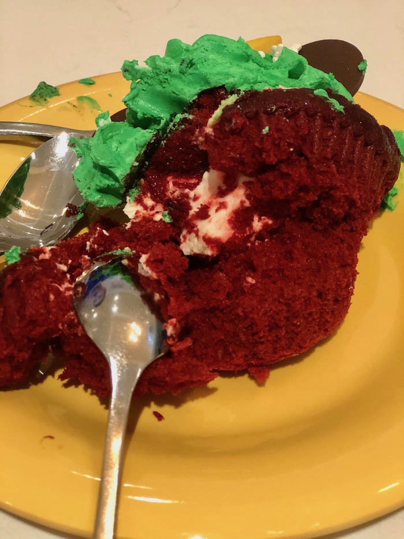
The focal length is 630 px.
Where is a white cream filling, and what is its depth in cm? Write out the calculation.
Pixel: (214, 212)
Edge pixels: (192, 254), (240, 175)
Size in the image = sqrt((240 - 192)^2 + (254 - 175)^2) = 92 px
Real size ≈ 2.4 cm
Distance = focal length * real size / size in the image = 630 * 2.4 / 92 = 16.4 cm
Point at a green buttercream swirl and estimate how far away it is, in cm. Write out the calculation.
Pixel: (174, 100)
Edge pixels: (74, 174), (284, 47)
Size in the image = sqrt((284 - 74)^2 + (174 - 47)^2) = 245 px
Real size ≈ 6.5 cm
Distance = focal length * real size / size in the image = 630 * 6.5 / 245 = 16.7 cm
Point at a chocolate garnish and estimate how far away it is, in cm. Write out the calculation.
Pixel: (336, 61)
Edge pixels: (307, 43), (363, 78)
Size in the image = sqrt((363 - 307)^2 + (78 - 43)^2) = 66 px
Real size ≈ 2.0 cm
Distance = focal length * real size / size in the image = 630 * 2.0 / 66 = 19.1 cm
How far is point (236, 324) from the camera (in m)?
0.16
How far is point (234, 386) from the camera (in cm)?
16.5
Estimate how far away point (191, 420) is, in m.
0.16
